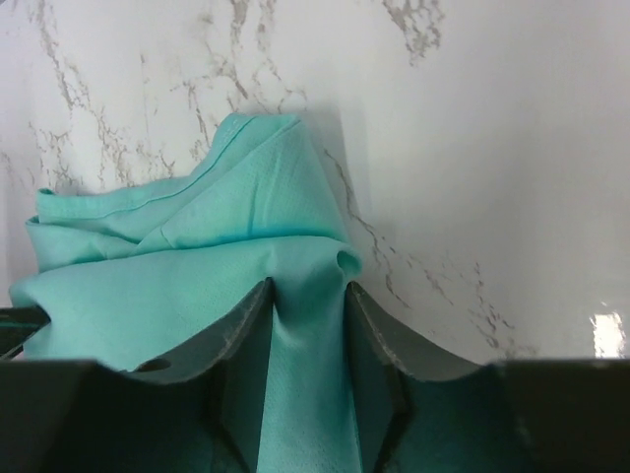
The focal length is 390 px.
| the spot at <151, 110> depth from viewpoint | 0.210 m |
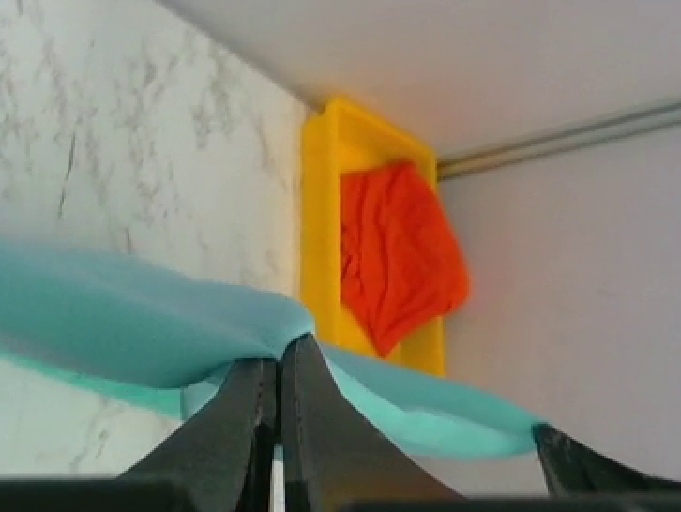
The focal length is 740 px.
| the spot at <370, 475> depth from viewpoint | 0.078 m |
